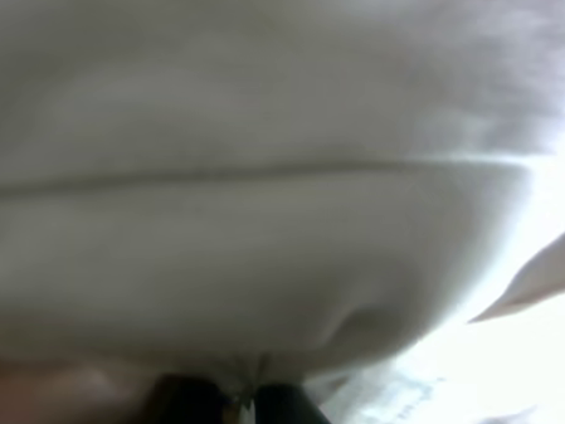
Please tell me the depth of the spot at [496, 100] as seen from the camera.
About 4.2 in

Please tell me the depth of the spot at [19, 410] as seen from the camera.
About 3.2 in

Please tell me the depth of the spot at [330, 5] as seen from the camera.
About 3.2 in

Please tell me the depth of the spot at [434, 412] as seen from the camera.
About 5.3 in

